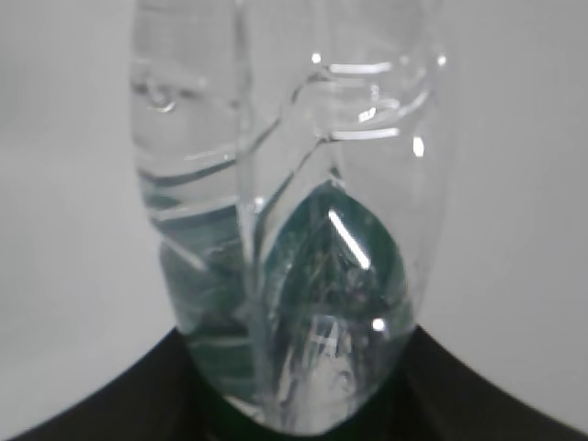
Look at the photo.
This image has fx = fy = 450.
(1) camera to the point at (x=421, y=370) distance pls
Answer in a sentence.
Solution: The point at (x=421, y=370) sits 7.7 cm from the camera.
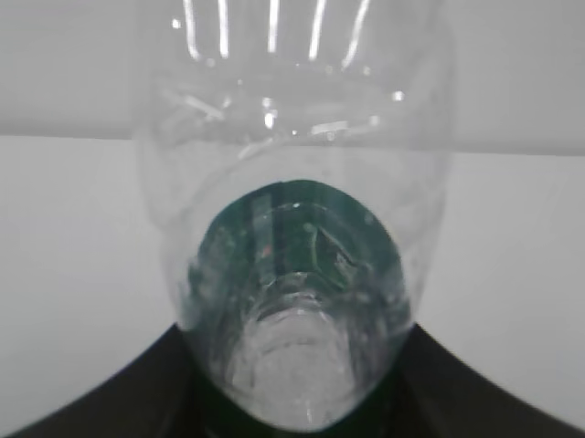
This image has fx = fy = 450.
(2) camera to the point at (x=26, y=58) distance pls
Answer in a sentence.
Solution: The point at (x=26, y=58) sits 44.2 cm from the camera.
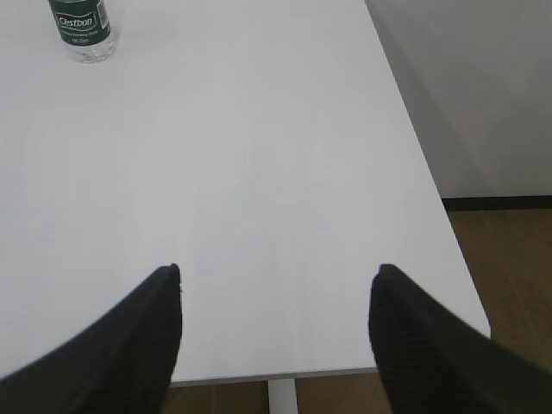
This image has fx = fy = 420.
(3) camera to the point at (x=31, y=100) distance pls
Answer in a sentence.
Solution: The point at (x=31, y=100) sits 46.5 cm from the camera.
